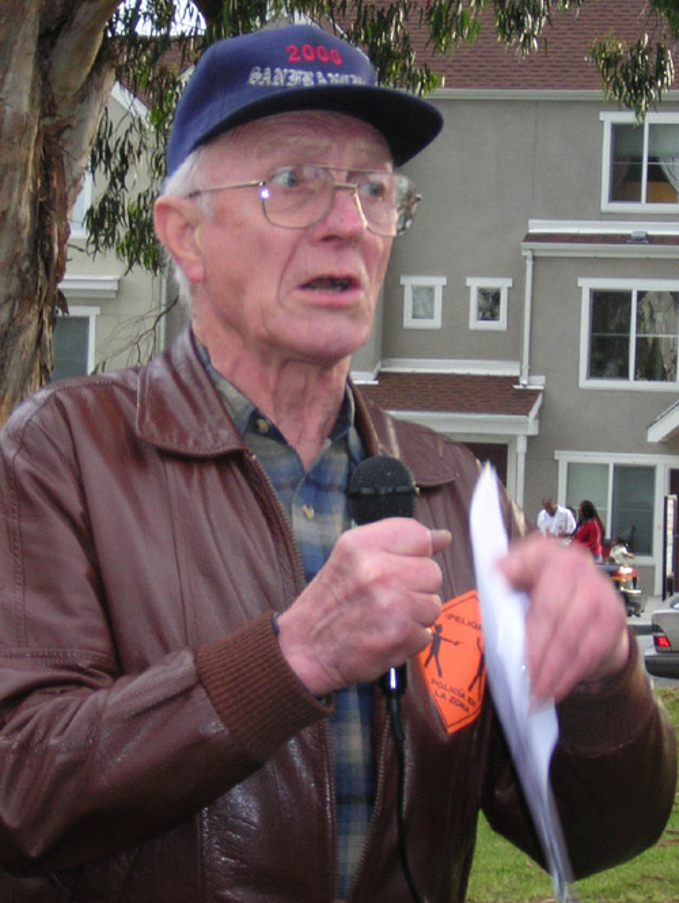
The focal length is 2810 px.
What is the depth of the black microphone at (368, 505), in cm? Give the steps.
Opposite edges: (398, 460), (384, 693)
Real size across the line of sight ≈ 16.5 cm
Size in the image = sqrt((398 - 384)^2 + (693 - 460)^2) = 233 px
Distance = focal length * real size / size in the image = 2810 * 16.5 / 233 = 199.0 cm
